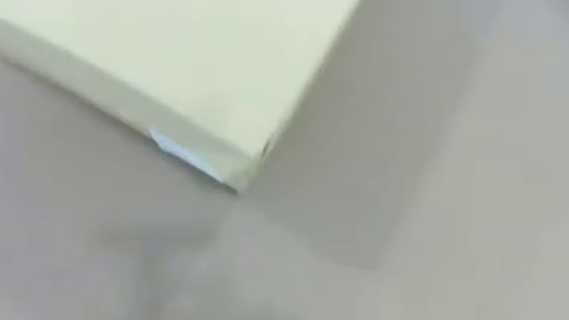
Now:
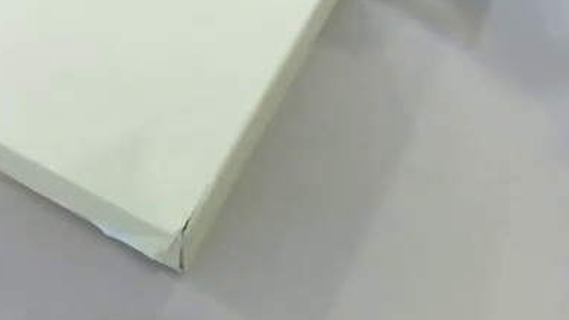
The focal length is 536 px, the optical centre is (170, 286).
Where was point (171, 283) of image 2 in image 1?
[229, 201]
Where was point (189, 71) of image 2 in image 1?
out of view
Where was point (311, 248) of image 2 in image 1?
[374, 175]
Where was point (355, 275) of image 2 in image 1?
[417, 206]
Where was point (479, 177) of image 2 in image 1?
[542, 119]
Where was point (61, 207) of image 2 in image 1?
[110, 117]
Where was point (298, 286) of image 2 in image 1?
[359, 214]
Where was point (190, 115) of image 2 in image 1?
[271, 26]
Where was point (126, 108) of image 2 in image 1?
[200, 14]
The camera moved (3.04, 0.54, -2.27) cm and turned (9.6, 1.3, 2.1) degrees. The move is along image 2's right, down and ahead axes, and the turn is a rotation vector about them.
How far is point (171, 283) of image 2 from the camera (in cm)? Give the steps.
In image 1: (229, 201)
Lens distortion: small
Corrected for the turn = (229, 201) rotated by (-9.6, -1.3, -2.1) degrees = (215, 290)
Disparity in x = 215 − 171 = 44 px
Pixels from centre = 215 − 170 = 45 px
Depth = (focal length × move right − pixels from centre × move ahead) ÷ disparity = (536 × 3.04 − 45 × (-2.27)) ÷ 44 = (1629.44 − (-102.15)) ÷ 44 = 1731.59 ÷ 44 = 39.4 cm
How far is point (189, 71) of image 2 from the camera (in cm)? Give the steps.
In image 1: out of view, so can't triangulate
Estimated depth ≈ 29.6 cm
